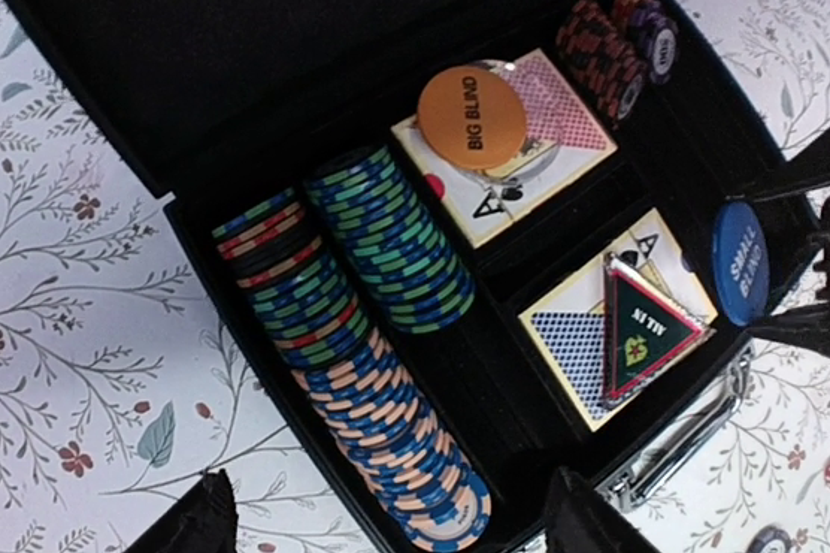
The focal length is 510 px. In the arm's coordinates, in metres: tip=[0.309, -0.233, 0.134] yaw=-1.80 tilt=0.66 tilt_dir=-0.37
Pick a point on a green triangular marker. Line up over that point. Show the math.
Green triangular marker: pixel (651, 329)
Where the gripper would land: (366, 431)
Offset right in the image ≈ 0.129 m
Offset up in the image ≈ 0.035 m
Image right, in the arm's axes = (cos(yaw), sin(yaw)) = (cos(-1.80), sin(-1.80)) = (-0.227, -0.974)
Image up, in the arm's axes = (-sin(yaw), cos(yaw)) = (0.974, -0.227)
Move = offset right × image right + offset up × image up = 0.129 × (-0.227, -0.974) + 0.035 × (0.974, -0.227) = (0.005, -0.134) m
New position = tip + move = (0.309, -0.233) + (0.005, -0.134) = (0.314, -0.367) m
Distance to move = √(0.005² + (-0.134)²) = 0.134 m
Lined up before the move (within 0.02 m)? 0.134 ≥ 0.02, so no
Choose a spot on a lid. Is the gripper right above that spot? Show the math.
Lid: pixel (182, 11)
Where the gripper would land: (366, 431)
Offset right in the image ≈ -0.068 m
Offset up in the image ≈ 0.141 m
Image right, in the arm's axes = (cos(yaw), sin(yaw)) = (cos(-1.80), sin(-1.80)) = (-0.227, -0.974)
Image up, in the arm's axes = (-sin(yaw), cos(yaw)) = (0.974, -0.227)
Move = offset right × image right + offset up × image up = -0.068 × (-0.227, -0.974) + 0.141 × (0.974, -0.227) = (0.153, 0.034) m
New position = tip + move = (0.309, -0.233) + (0.153, 0.034) = (0.462, -0.199) m
Distance to move = √(0.153² + 0.034²) = 0.157 m
Lined up (within 0.02 m)? 0.157 ≥ 0.02, so no
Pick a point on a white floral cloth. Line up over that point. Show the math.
White floral cloth: pixel (84, 381)
Where the gripper would land: (366, 431)
Offset right in the image ≈ -0.136 m
Offset up in the image ≈ 0.009 m
Image right, in the arm's axes = (cos(yaw), sin(yaw)) = (cos(-1.80), sin(-1.80)) = (-0.227, -0.974)
Image up, in the arm's axes = (-sin(yaw), cos(yaw)) = (0.974, -0.227)
Move = offset right × image right + offset up × image up = -0.136 × (-0.227, -0.974) + 0.009 × (0.974, -0.227) = (0.040, 0.130) m
New position = tip + move = (0.309, -0.233) + (0.040, 0.130) = (0.349, -0.103) m
Distance to move = √(0.040² + 0.130²) = 0.136 m
Lined up before the move (within 0.02 m)? 0.136 ≥ 0.02, so no
